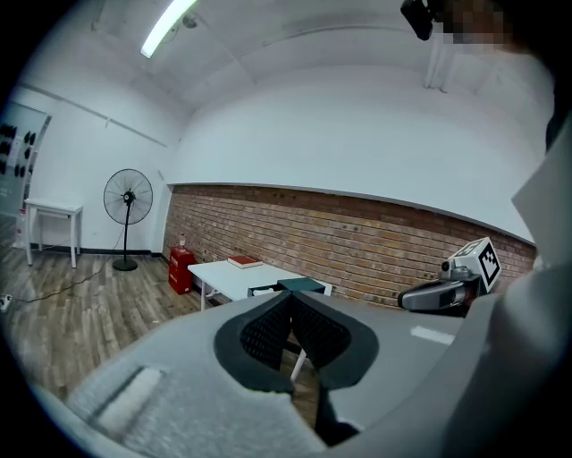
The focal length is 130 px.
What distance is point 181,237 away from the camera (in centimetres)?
143.2

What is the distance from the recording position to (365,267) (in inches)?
34.33

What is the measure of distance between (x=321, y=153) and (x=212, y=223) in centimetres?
139.2

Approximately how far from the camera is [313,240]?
3.405 feet

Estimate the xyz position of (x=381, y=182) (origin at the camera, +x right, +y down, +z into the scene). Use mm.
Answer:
(621, -293, 765)

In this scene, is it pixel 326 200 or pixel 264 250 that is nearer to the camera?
pixel 326 200

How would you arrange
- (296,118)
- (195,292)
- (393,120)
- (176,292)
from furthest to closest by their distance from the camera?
1. (195,292)
2. (176,292)
3. (296,118)
4. (393,120)

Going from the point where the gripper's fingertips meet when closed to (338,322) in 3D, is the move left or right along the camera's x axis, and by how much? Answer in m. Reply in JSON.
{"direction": "right", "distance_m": 0.017}

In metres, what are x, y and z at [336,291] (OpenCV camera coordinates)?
(0.369, 0.482, 0.925)

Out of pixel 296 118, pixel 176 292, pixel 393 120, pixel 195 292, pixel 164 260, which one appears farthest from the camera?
pixel 164 260

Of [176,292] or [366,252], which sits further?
[176,292]

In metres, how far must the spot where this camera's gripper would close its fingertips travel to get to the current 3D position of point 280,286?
0.61

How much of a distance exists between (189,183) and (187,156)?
1.888 feet

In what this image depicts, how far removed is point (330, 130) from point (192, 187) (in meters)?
2.02

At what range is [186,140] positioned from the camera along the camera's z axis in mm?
1891

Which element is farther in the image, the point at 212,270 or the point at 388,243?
the point at 388,243

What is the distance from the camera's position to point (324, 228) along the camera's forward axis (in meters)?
1.01

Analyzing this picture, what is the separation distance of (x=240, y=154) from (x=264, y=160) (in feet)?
1.10

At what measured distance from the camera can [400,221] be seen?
0.81m

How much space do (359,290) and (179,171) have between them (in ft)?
9.41

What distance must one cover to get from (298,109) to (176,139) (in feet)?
8.34

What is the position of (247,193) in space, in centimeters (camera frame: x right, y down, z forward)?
(-41.5, -34.6, 133.7)

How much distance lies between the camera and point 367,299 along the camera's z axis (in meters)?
0.83

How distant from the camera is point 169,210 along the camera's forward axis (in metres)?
2.07

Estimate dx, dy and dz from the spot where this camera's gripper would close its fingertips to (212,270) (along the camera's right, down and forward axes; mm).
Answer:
(-472, 216, 640)

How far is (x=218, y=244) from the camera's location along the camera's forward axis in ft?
4.67

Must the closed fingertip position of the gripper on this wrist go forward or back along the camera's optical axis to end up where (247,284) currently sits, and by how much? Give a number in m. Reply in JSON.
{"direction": "forward", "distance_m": 0.591}
